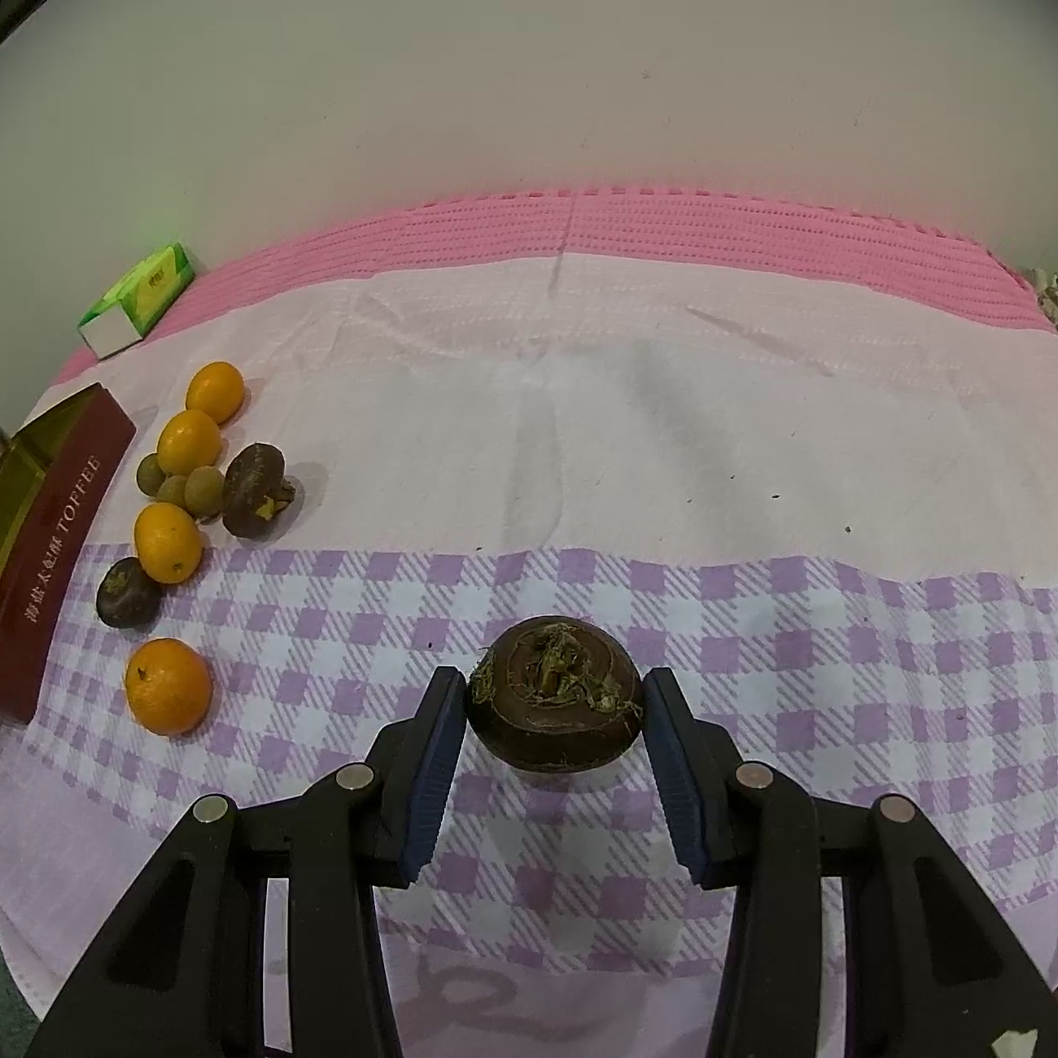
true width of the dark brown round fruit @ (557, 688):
37 mm
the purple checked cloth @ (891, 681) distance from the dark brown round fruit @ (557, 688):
115 mm
